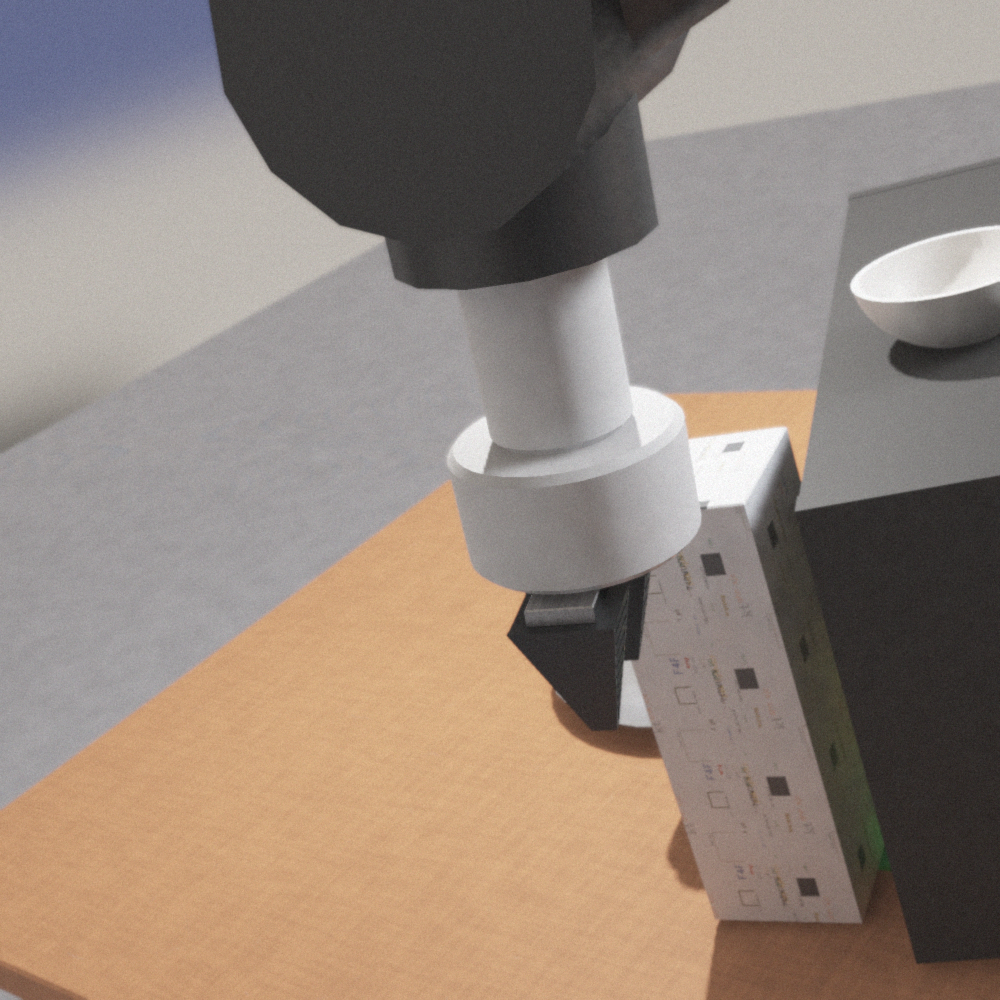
What depth would a depth sensor at the camera report for the bowl at [932, 277], in meters? Reply in plain English.
Approximately 0.695 meters.
If I'm looking through this camera, how far away is the box at [756, 700], in meters? Reply in plain English.
Its depth is about 0.632 meters.
What is the depth value of point [137, 426], in meters? Reply in plain English.
4.850 meters from the camera.
What's the distance from my viewpoint to point [954, 720], in meters? Reply in plain English.
It's about 0.580 meters away.
Compare point [310, 972] with point [632, 699]: which one is closer to the camera? Reply in plain English.
Should be point [310, 972].
How far off is point [568, 741] from whoever took this picture, in meters? Reply in plain English.
Somewhere near 0.883 meters.
